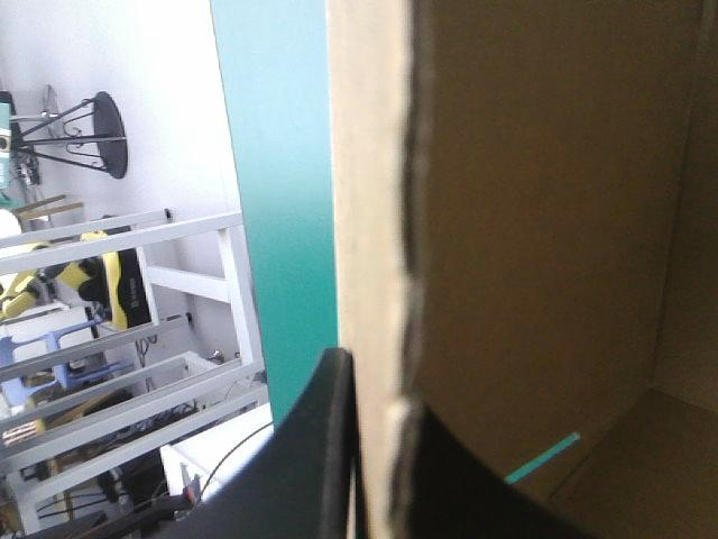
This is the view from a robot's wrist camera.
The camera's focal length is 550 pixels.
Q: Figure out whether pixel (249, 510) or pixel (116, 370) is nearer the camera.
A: Pixel (249, 510)
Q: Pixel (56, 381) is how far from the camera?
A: Approx. 3.91 meters
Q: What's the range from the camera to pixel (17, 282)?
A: Approx. 3.87 meters
